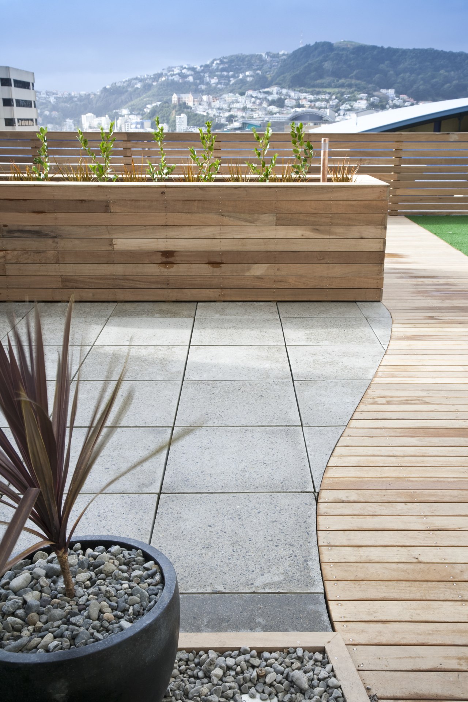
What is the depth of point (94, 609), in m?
1.202
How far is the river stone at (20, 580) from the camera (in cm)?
127.0
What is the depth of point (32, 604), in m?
1.206
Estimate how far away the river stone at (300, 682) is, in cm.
139.8
